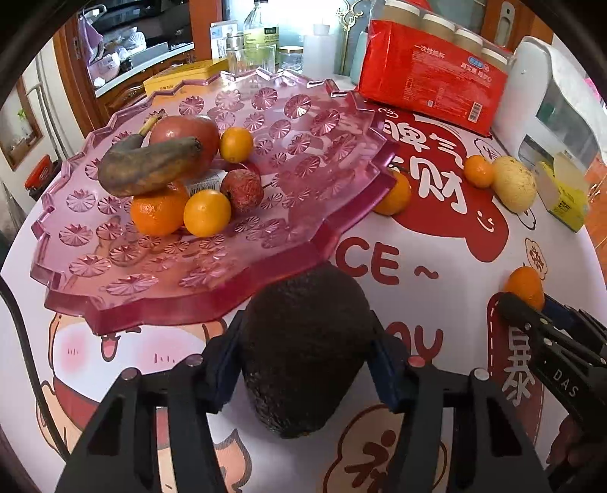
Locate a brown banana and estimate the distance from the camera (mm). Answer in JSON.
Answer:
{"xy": [148, 167], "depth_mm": 106}

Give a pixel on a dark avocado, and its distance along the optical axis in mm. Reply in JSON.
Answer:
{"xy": [307, 348], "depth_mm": 82}

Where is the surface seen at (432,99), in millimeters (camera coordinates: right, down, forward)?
(214, -259, 274)

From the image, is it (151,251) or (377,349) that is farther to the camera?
(151,251)

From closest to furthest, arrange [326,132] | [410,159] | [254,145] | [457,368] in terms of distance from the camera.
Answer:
[457,368] < [326,132] < [254,145] < [410,159]

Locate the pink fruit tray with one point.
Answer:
[189,273]

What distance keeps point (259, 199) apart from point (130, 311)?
0.112 metres

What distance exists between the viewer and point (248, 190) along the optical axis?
0.475 feet

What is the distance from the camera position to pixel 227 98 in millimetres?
204

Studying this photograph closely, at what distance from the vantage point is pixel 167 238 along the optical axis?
0.154 meters

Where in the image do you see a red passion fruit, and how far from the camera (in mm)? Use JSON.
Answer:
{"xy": [242, 189], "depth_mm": 144}

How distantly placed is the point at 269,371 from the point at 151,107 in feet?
0.915

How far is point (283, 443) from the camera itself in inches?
3.77

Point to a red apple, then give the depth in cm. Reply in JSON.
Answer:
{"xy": [186, 131], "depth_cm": 14.9}

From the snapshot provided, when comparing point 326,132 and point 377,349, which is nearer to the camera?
point 377,349

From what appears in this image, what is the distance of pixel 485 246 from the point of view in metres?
0.170

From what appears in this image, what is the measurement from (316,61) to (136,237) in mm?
416

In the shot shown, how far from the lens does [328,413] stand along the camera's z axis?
82 millimetres

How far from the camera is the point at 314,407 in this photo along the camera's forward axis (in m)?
0.079

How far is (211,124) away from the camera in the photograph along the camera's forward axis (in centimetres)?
16.2

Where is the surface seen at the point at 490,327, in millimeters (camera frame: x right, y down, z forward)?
(146, 54, 131)

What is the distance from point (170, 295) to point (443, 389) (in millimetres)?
99
